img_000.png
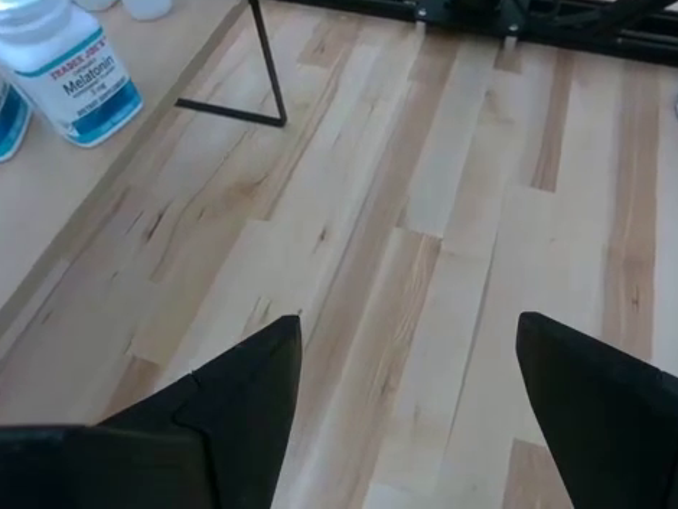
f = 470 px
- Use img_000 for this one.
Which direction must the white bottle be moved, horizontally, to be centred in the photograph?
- Right.
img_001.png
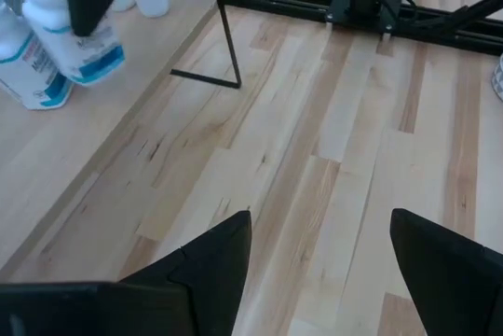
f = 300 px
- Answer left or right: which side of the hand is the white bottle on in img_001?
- Left.
